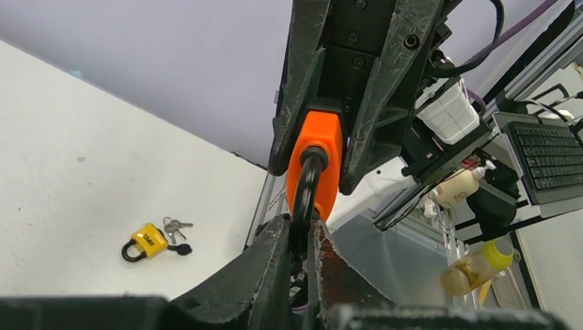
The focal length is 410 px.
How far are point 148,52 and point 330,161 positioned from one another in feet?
2.520

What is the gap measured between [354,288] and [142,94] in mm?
893

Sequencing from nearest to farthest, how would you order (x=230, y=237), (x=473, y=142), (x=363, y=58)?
(x=363, y=58) → (x=473, y=142) → (x=230, y=237)

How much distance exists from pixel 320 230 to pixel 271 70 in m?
0.720

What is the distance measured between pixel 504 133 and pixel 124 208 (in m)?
0.649

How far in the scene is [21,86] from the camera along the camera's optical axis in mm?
757

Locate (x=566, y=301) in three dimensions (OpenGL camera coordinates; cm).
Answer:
(158.6, -78.5, -221.4)

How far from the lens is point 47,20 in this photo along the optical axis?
2.680ft

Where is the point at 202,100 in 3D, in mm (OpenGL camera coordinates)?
(-187, 137, -880)

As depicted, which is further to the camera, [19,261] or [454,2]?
[19,261]

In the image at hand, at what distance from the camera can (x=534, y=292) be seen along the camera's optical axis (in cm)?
243.4

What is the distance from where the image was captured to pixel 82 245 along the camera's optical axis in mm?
618

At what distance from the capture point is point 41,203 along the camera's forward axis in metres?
0.632

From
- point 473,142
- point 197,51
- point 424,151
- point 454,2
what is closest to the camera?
point 454,2

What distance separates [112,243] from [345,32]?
21.90 inches

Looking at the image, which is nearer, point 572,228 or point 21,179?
point 21,179

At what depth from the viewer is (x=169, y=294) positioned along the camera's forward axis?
2.061 ft

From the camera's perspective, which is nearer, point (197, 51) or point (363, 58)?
point (363, 58)

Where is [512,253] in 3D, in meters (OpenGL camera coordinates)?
(0.468, -0.187, -0.828)

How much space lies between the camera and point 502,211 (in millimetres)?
1591

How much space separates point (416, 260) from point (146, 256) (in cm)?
61.7

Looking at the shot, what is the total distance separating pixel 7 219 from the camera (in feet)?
1.949

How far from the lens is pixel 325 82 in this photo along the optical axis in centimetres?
23.1
